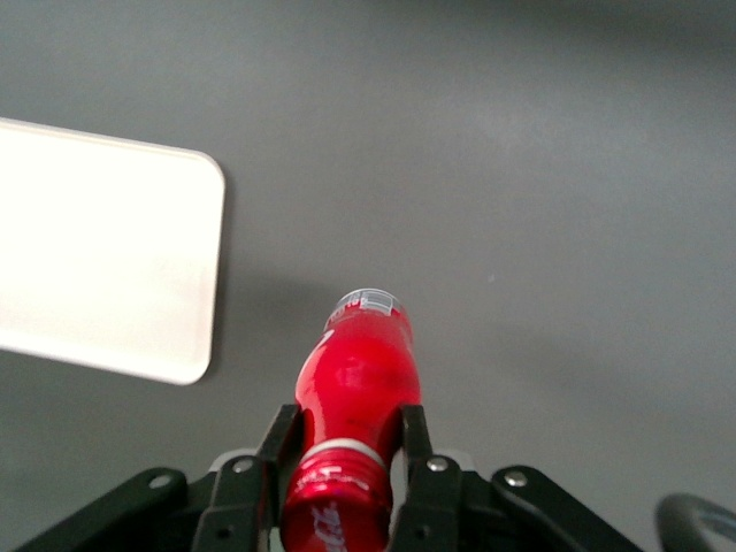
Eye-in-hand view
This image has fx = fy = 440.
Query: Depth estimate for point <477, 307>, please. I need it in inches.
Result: 19.2 in
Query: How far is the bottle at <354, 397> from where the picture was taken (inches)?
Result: 5.7 in
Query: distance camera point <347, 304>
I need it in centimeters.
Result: 25.5 cm
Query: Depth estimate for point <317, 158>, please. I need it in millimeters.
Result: 470 mm
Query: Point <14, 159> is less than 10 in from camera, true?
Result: no
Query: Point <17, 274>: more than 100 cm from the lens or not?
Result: no
